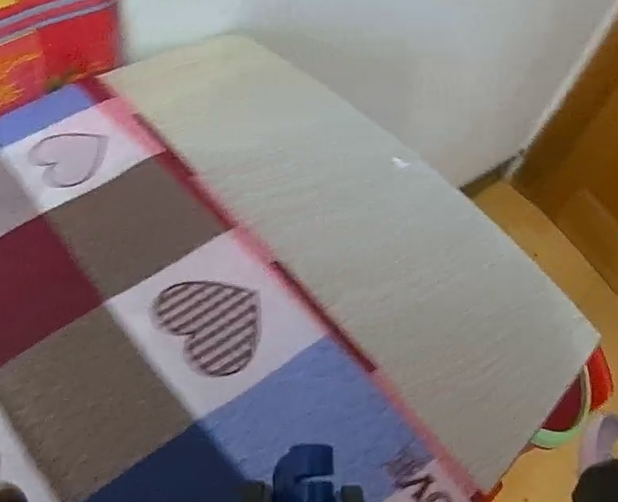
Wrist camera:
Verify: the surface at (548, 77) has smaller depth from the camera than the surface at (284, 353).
No.

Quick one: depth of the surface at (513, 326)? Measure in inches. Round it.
11 in.

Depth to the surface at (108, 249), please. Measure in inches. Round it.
10 in.

